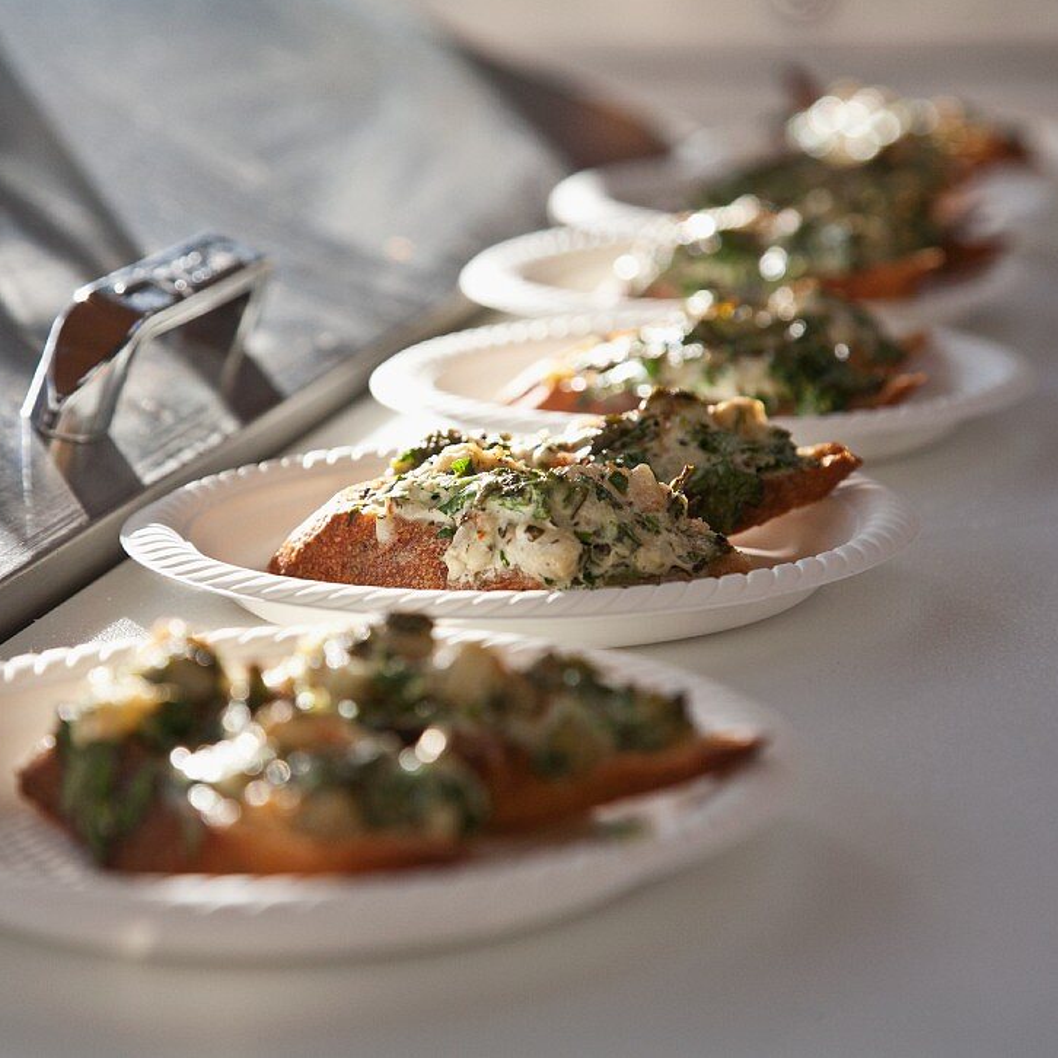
the open-faced appetizer near (347,755) span = 12.7 centimetres
the open-faced appetizer near (347,755) distance from lens = 47.8 centimetres
longest side of the toasted baguette slice near (395,558) = 10.3 centimetres
